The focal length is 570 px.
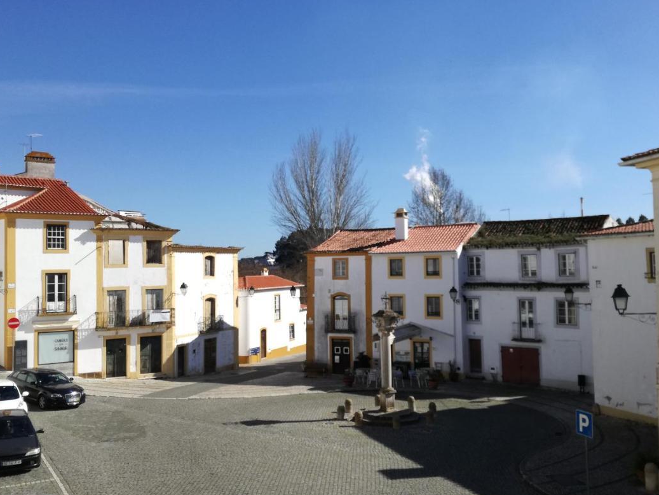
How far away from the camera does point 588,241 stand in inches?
857

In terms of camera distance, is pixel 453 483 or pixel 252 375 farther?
pixel 252 375

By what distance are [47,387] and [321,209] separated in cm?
2508

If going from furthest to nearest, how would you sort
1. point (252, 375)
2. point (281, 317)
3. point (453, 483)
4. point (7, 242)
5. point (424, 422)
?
point (281, 317)
point (252, 375)
point (7, 242)
point (424, 422)
point (453, 483)

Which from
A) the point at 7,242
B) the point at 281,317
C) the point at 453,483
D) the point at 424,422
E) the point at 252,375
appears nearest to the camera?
the point at 453,483

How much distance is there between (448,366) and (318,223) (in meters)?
16.9

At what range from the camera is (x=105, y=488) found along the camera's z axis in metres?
14.5

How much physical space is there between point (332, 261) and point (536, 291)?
12705mm

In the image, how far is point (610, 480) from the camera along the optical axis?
1488cm

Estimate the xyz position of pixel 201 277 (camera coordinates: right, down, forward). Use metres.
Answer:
(-7.80, 1.81, 35.19)

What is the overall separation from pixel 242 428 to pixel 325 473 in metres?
5.96

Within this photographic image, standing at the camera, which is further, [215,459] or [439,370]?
[439,370]

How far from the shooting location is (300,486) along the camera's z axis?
1476 cm

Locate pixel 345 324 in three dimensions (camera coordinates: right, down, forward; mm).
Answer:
(1010, 4753, 35223)

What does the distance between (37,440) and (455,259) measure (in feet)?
72.7

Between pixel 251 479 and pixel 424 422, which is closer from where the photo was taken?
pixel 251 479

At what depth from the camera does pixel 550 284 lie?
28604mm

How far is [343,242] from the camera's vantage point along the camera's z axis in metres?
36.9

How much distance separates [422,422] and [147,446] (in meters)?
10.1

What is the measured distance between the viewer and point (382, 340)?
23227mm

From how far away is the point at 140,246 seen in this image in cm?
3236

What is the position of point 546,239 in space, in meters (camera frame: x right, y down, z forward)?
(11.32, -0.41, 28.96)

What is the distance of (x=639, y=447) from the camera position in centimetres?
1776
